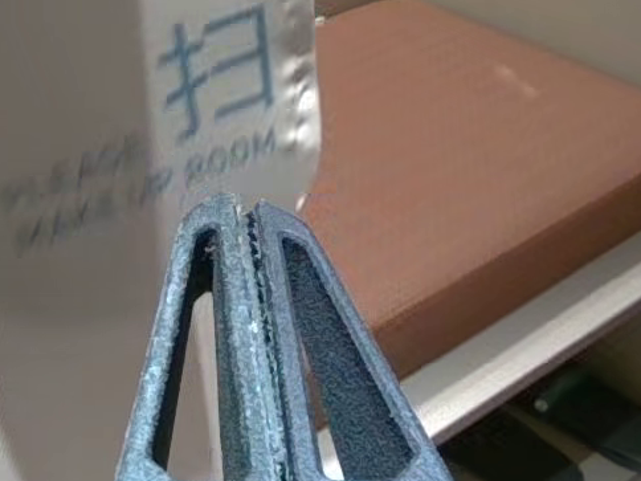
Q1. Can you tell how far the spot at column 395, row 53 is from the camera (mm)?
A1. 998 mm

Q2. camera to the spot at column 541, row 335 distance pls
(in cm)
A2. 79.1 cm

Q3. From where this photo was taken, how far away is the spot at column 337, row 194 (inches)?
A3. 31.3 in

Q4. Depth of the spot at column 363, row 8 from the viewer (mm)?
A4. 1112 mm

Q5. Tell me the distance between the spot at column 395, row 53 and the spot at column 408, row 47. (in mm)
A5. 22 mm

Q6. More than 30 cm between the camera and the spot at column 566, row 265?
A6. Yes

